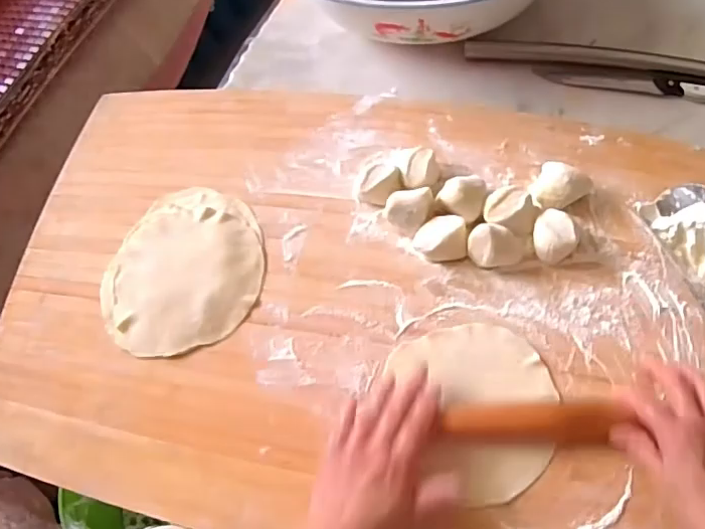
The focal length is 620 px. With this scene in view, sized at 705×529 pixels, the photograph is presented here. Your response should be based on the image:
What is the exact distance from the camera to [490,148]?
656 mm

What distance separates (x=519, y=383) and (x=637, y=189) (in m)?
0.254

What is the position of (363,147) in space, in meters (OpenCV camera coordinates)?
(0.010, -0.129, 0.678)

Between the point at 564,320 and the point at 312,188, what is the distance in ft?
0.968

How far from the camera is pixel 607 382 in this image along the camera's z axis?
51.3 cm

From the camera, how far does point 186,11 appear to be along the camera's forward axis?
117.2 cm

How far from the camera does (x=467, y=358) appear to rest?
0.542m

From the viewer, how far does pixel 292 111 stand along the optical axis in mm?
727

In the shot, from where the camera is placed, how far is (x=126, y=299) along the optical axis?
0.622 meters

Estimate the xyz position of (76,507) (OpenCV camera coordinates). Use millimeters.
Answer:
(-419, 330, 796)

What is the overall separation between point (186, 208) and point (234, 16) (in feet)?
2.607

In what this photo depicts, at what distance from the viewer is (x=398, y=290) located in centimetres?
58.8

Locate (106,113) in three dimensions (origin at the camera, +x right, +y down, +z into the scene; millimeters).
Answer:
(-339, -216, 787)

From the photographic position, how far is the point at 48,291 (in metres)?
0.672

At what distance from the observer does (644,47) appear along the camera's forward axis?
71.1 centimetres
